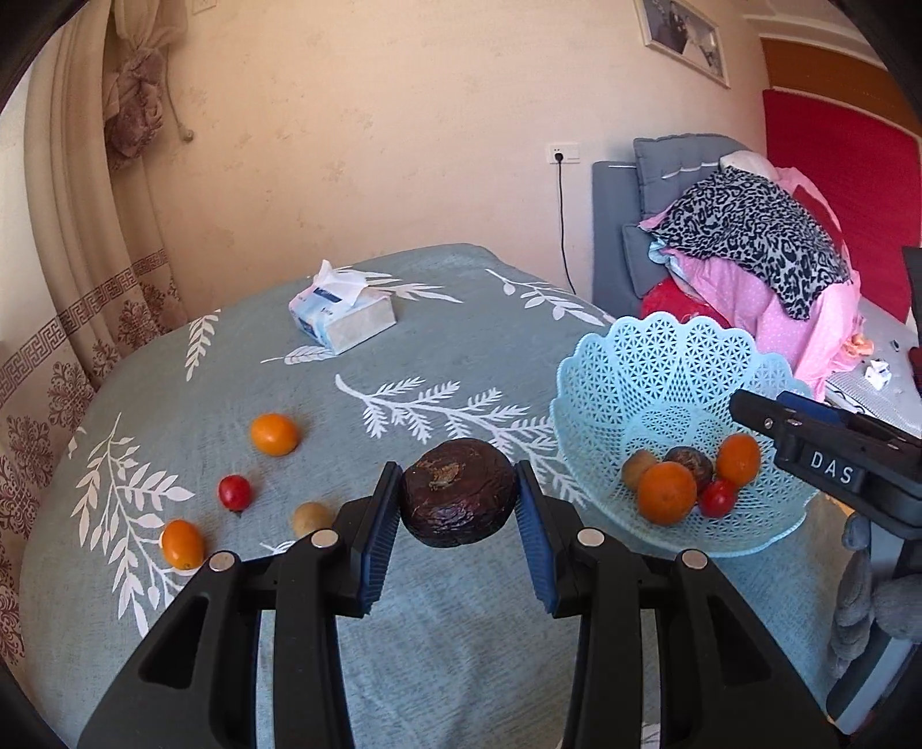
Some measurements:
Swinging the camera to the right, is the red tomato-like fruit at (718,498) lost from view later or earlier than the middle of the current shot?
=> later
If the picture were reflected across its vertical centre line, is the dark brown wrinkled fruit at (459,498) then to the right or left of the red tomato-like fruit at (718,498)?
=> right
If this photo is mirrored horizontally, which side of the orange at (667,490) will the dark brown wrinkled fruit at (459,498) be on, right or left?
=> right
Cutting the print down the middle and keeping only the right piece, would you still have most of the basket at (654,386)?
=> yes
